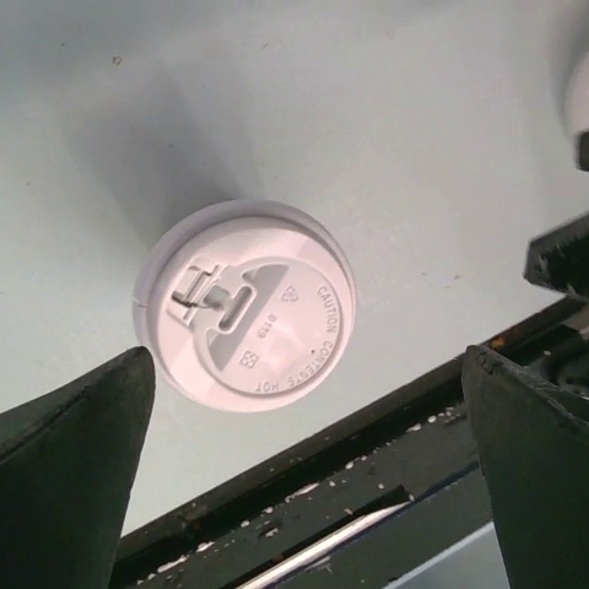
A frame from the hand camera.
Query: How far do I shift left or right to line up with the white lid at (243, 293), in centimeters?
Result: Just about 2.5 centimeters left.
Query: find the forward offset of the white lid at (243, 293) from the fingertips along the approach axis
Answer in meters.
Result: Close to 0.049 meters.
